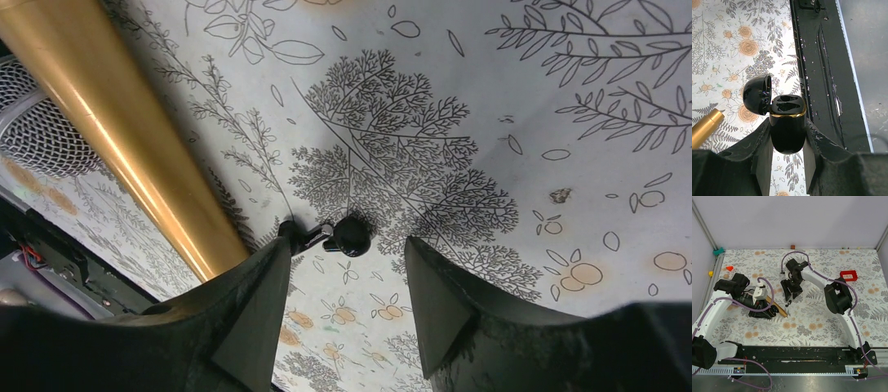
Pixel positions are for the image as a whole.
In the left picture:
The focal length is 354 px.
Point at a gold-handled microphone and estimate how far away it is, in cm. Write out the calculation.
Position in the image: (122, 122)
Edges: (95, 151), (157, 100)
Apparent span = √((157 - 95)² + (151 - 100)²) = 80 px
Actual span ≈ 3.3 cm
Depth = focal length × actual span / apparent span = 354 × 3.3 / 80 = 14.6 cm
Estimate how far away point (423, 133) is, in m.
0.122
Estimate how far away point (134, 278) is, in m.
0.334
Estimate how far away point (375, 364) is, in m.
0.242
